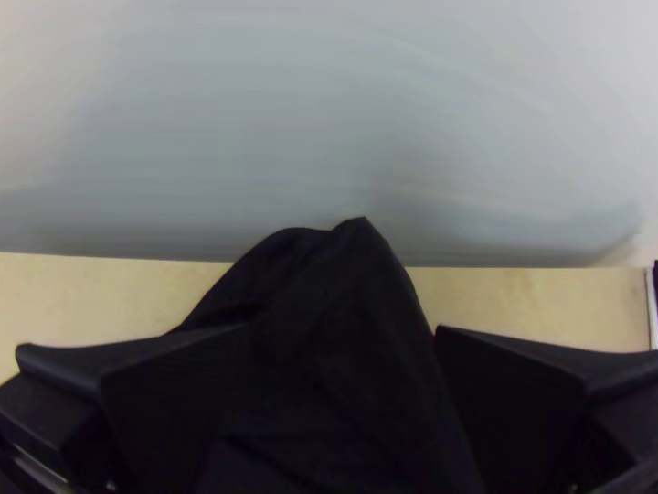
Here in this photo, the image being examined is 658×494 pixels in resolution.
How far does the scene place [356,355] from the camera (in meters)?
0.176

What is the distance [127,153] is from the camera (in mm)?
246

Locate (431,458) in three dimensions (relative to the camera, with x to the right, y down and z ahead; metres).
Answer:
(0.062, 0.129, 0.154)

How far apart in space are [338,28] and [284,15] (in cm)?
3.8

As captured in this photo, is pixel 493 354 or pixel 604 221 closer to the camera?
pixel 493 354

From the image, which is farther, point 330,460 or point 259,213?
point 259,213

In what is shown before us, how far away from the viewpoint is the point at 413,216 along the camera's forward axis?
1.266 feet

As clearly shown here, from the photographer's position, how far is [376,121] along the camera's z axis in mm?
257

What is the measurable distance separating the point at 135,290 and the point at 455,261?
473 millimetres

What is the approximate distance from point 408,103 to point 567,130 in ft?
0.649

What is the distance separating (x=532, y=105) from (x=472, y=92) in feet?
0.236

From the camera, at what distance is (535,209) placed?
0.394 metres

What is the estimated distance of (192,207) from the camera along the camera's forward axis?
325mm

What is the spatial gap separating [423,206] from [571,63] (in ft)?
0.796

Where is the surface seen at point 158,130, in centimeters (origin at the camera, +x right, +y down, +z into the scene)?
(-15.0, -10.2, 23.4)

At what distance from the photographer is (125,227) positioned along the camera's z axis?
33.5cm

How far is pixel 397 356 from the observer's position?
0.175 m

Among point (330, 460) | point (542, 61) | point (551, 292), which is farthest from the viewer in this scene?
point (551, 292)

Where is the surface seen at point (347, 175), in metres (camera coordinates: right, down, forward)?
(0.019, -0.073, 0.315)

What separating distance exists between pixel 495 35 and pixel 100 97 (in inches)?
12.56

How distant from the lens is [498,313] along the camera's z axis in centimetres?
22.4

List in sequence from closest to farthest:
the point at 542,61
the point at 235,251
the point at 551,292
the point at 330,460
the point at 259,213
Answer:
the point at 330,460, the point at 542,61, the point at 551,292, the point at 259,213, the point at 235,251
